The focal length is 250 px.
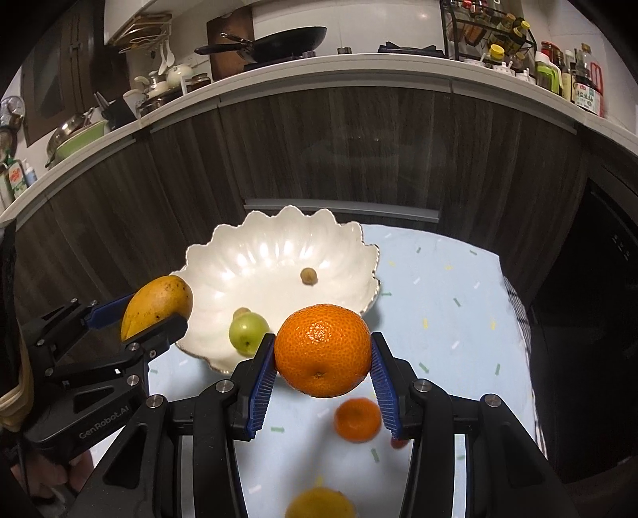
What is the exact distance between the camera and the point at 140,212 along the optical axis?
0.705 meters

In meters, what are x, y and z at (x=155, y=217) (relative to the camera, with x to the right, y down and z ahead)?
(-0.650, -0.223, 0.779)

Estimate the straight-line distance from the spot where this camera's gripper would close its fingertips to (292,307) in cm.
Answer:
20.2

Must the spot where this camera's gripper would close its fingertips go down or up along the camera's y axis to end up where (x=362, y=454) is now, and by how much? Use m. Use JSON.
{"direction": "down", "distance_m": 0.136}

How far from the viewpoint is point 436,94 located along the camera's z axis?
377 millimetres

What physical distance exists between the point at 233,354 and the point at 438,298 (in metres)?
0.278

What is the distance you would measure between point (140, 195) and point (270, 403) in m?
0.871

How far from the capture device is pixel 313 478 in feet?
0.569

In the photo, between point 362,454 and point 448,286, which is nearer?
point 362,454

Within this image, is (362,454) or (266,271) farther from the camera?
(266,271)

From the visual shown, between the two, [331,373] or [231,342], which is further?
[231,342]

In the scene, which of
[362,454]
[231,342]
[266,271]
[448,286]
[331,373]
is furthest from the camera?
[266,271]

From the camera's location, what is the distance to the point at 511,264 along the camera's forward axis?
58.7cm

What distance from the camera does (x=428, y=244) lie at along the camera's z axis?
1.294 feet

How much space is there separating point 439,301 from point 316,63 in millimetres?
524

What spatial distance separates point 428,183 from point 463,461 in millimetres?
564

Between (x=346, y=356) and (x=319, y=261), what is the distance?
29.4cm

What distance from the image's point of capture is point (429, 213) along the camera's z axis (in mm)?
585

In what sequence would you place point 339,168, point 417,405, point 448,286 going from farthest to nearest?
1. point 339,168
2. point 448,286
3. point 417,405

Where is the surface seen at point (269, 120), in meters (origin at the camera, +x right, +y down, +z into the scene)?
(-0.134, -0.392, 0.526)

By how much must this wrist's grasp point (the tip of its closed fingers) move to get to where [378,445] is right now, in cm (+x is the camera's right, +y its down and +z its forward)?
(5.3, 12.9, 6.4)

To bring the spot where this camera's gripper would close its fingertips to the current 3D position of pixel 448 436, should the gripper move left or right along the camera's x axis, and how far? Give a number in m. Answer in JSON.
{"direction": "right", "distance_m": 0.032}

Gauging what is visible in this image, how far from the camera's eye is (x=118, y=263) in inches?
25.32

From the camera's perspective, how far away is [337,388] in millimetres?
93

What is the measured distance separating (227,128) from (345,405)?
0.702m

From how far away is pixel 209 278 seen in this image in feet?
1.155

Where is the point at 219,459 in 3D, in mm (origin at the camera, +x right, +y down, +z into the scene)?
(-24, 43, 42)
